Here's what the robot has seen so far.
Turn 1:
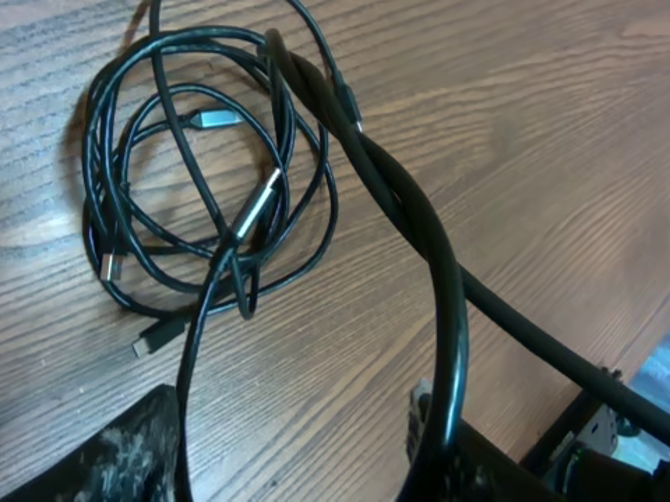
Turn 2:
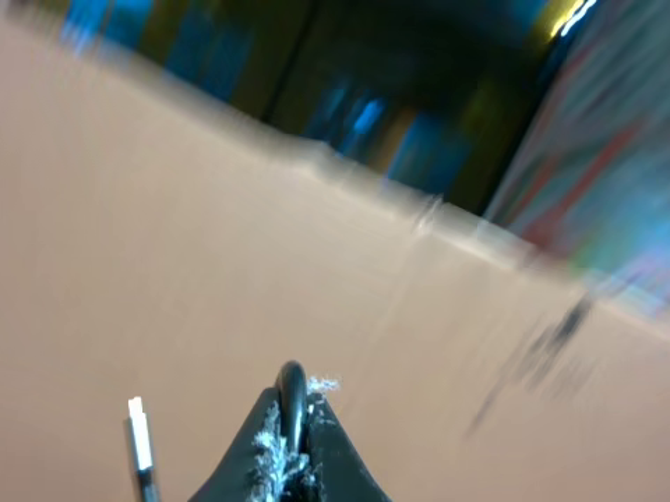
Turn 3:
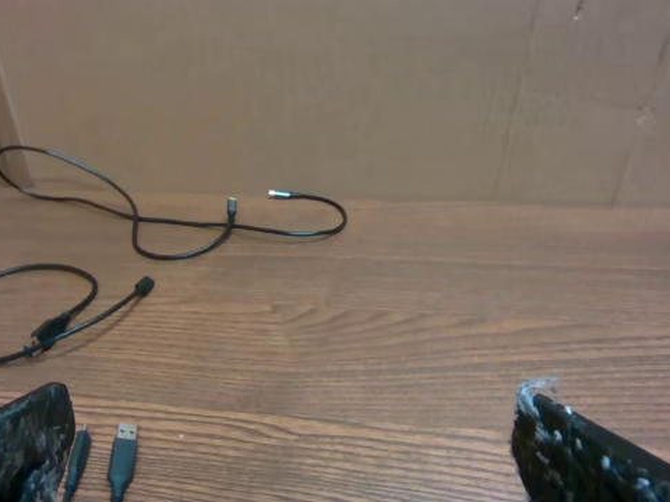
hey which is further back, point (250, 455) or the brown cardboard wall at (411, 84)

brown cardboard wall at (411, 84)

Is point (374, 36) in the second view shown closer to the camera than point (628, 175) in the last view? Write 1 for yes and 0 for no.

0

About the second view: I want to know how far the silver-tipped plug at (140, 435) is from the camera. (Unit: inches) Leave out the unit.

22.4

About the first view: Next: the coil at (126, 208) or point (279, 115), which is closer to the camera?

coil at (126, 208)

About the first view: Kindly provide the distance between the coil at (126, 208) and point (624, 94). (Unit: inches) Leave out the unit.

23.4

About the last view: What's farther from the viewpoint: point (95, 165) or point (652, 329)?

point (95, 165)

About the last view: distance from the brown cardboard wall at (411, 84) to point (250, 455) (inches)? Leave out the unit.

17.8

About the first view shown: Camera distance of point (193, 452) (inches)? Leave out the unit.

9.8

